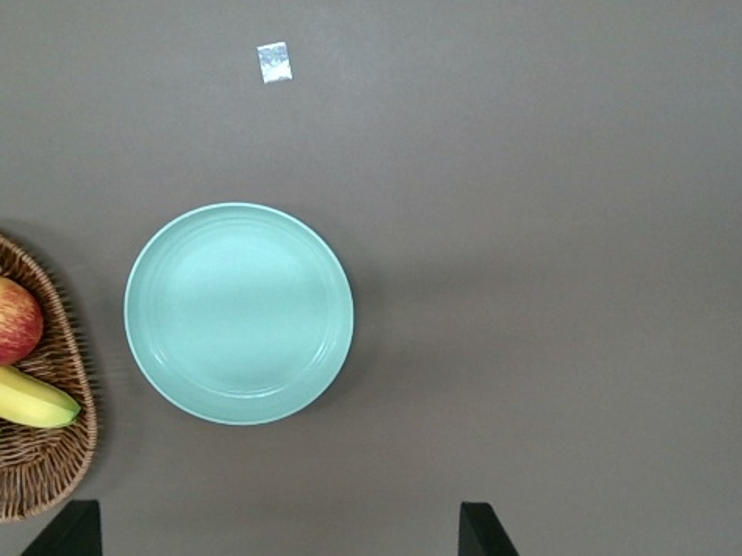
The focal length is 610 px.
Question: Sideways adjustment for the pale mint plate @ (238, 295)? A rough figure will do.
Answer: 6 cm to the left

